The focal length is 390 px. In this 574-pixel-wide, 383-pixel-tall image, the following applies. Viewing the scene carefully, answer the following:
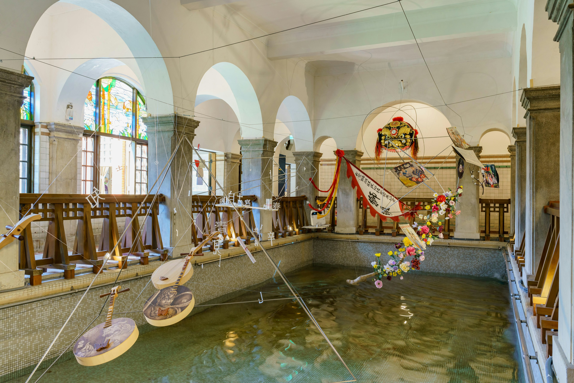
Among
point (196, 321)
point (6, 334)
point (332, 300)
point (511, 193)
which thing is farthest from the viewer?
point (511, 193)

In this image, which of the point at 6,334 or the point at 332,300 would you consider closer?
the point at 6,334

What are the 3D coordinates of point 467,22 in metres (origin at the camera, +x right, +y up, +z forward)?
(2.82, 2.64, 6.11)

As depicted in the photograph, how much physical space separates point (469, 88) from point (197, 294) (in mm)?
6620

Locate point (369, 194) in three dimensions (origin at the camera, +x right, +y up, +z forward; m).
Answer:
(1.04, -0.04, 4.92)

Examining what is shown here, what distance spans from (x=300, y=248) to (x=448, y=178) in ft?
19.5

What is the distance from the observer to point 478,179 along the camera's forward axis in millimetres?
7207

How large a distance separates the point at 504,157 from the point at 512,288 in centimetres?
744

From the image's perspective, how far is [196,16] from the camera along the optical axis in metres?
5.48

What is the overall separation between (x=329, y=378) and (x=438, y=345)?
145cm

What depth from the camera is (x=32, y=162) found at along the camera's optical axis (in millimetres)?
6586

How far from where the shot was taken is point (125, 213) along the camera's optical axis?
4770 mm

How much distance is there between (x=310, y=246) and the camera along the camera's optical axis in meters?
8.84

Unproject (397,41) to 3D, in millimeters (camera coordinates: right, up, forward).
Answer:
(1851, 2493, 6523)

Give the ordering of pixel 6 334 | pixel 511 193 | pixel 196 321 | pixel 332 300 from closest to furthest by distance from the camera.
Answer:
pixel 6 334, pixel 196 321, pixel 332 300, pixel 511 193

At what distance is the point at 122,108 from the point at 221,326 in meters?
6.03

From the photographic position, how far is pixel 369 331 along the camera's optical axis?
446cm

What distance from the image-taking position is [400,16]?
21.1 feet

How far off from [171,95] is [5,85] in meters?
2.04

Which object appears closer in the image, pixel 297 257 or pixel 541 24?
pixel 541 24

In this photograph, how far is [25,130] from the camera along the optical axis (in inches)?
255

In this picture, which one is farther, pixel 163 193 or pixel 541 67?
pixel 163 193

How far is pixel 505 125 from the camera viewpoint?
25.6 feet
